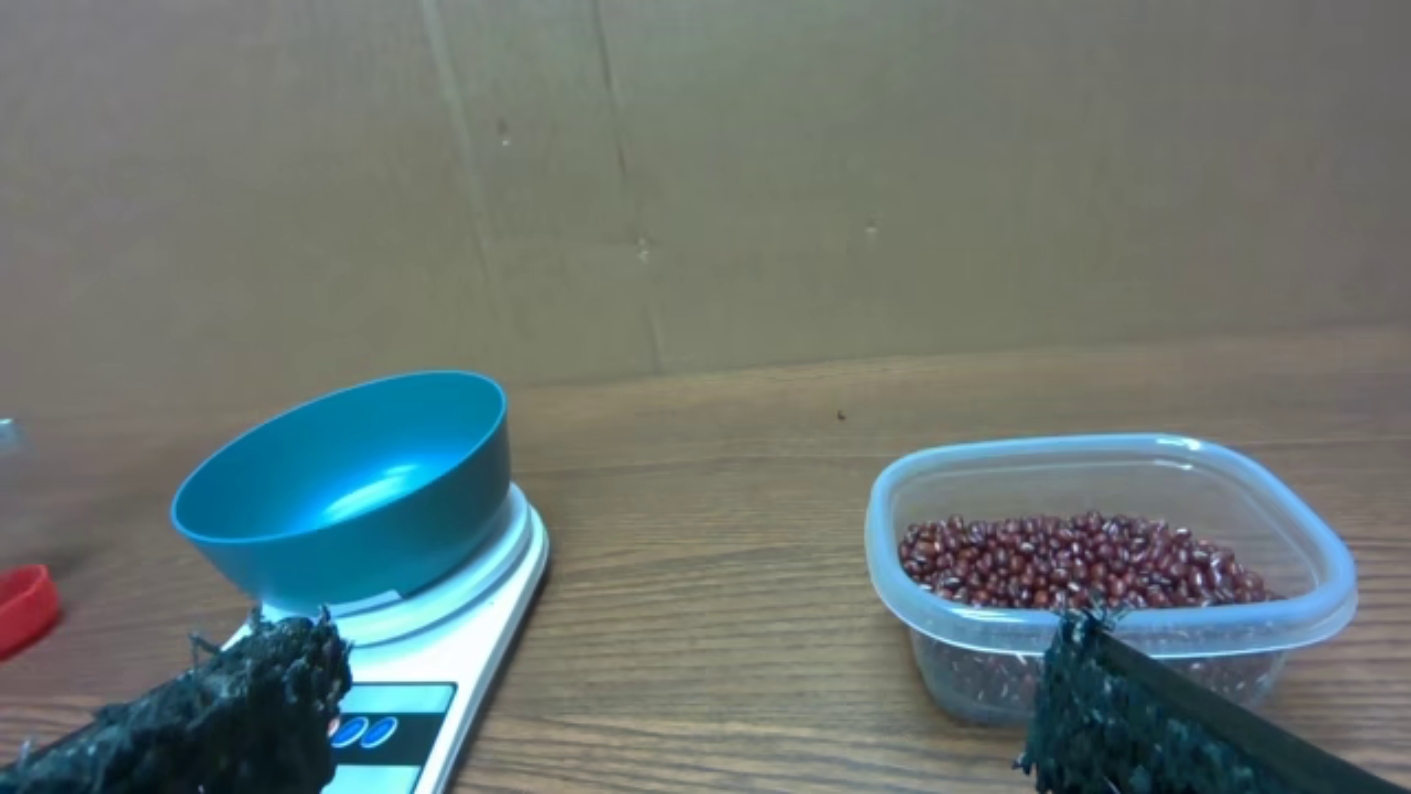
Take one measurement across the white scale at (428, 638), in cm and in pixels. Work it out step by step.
Real size ~ 8.0 cm
Edge pixels: (344, 604), (496, 674)
Size in the image = sqrt((496 - 344)**2 + (674 - 604)**2) = 167 px
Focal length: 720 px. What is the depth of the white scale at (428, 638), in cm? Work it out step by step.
Distance = focal length * real size / size in the image = 720 * 8.0 / 167 = 34.5 cm
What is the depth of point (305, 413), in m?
0.43
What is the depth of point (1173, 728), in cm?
7.0
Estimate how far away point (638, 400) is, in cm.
61.3
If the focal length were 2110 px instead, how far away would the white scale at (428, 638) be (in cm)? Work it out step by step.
Distance = focal length * real size / size in the image = 2110 * 8.0 / 167 = 101.1 cm
